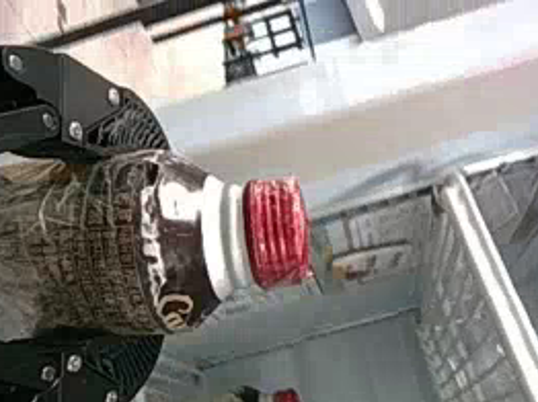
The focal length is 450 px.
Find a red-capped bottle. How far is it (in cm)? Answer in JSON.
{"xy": [113, 245], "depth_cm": 12.4}
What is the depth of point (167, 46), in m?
2.882
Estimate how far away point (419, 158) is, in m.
0.264
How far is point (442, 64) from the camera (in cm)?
21.9
